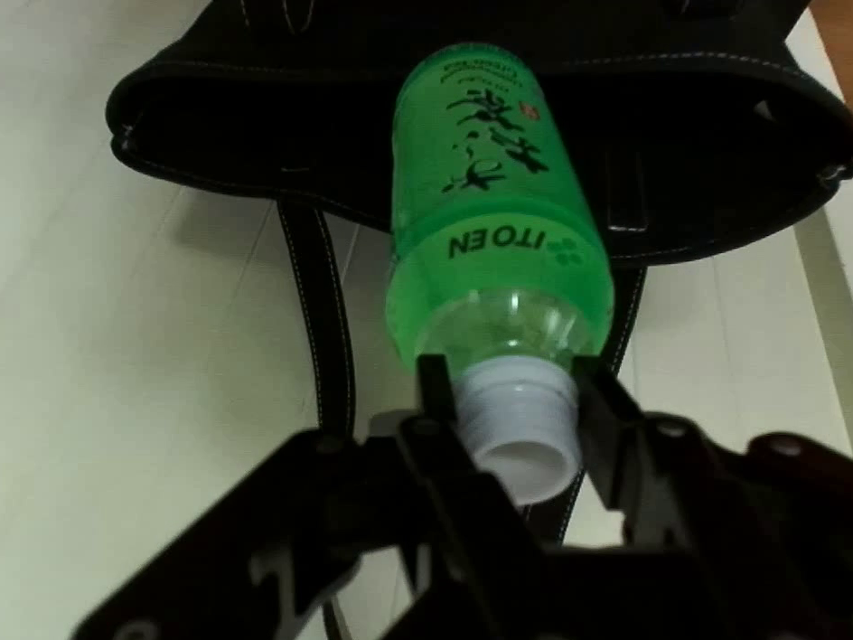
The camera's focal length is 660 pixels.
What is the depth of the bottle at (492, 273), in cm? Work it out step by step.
Actual size ≈ 5.9 cm
Endpoints: (393, 270), (611, 278)
Size in pixels = √((611 − 393)² + (278 − 270)²) = 218 px
Depth = focal length × actual size / size in pixels = 660 × 5.9 / 218 = 17.9 cm
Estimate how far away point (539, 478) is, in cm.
14.8
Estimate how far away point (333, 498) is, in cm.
11.2
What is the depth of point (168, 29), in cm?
74.4
